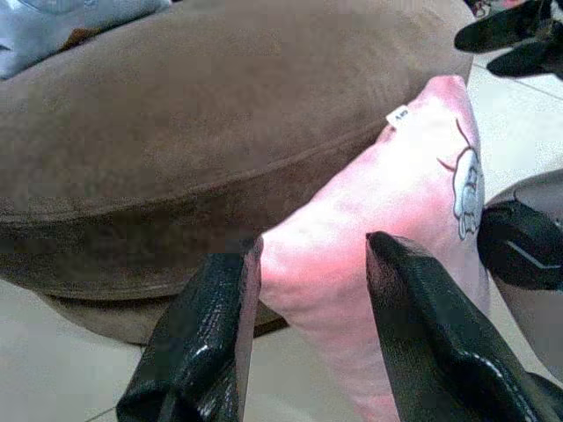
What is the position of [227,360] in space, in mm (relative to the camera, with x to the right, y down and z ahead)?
(-10, 24, 61)

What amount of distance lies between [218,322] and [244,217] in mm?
285

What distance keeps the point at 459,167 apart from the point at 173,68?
275 mm

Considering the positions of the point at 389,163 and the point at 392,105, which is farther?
the point at 392,105

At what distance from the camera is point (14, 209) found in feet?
1.00

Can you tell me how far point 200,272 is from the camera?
0.244 feet

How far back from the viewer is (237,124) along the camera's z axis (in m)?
0.31

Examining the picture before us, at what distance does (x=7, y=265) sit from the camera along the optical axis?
38.2 centimetres

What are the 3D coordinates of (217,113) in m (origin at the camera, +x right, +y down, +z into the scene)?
(-0.059, -0.090, 0.314)

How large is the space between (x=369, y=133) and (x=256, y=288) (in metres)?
0.28

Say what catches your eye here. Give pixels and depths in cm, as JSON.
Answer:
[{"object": "pillow", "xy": [387, 212], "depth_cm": 25.2}]

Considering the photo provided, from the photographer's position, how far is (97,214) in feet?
1.01

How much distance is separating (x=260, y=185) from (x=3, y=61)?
36.1cm

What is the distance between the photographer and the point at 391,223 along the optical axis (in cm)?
25.0

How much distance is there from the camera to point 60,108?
1.093 ft

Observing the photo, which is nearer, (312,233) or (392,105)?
(312,233)

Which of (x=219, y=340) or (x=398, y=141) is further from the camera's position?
(x=398, y=141)

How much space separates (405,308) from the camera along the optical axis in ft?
0.23
